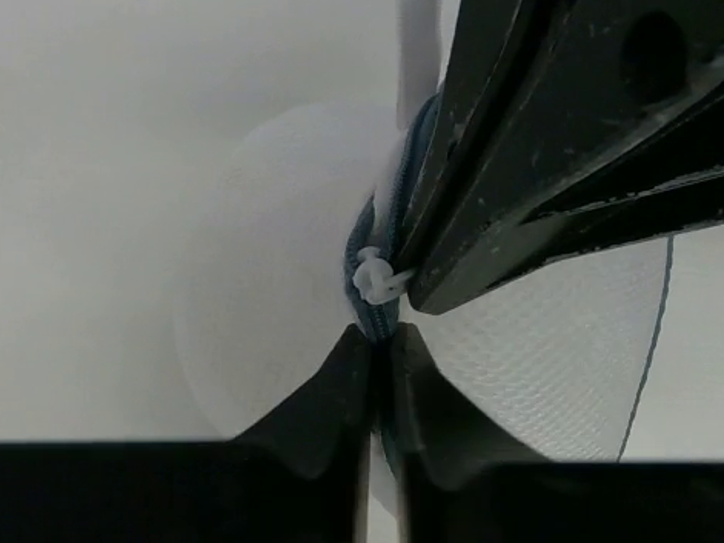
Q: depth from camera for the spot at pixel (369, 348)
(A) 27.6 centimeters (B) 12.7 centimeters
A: (B) 12.7 centimeters
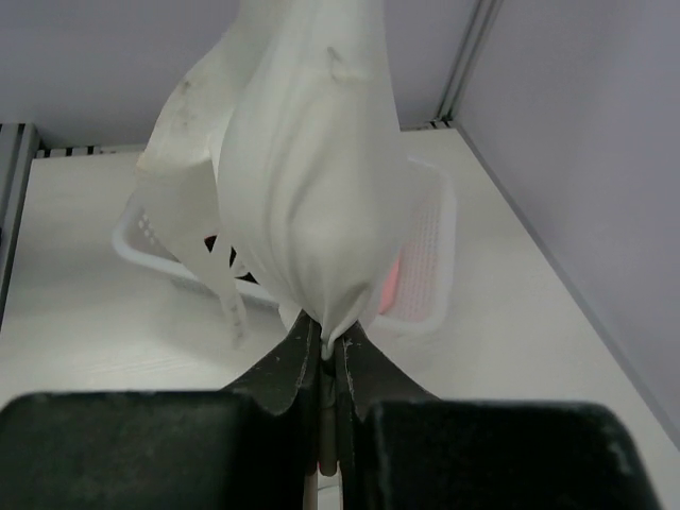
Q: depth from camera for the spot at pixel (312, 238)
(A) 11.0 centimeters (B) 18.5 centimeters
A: (A) 11.0 centimeters
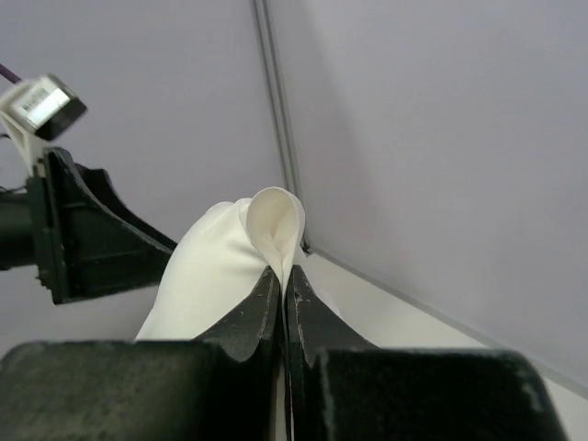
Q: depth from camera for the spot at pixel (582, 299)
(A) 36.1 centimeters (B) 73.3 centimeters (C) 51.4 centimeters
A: (C) 51.4 centimeters
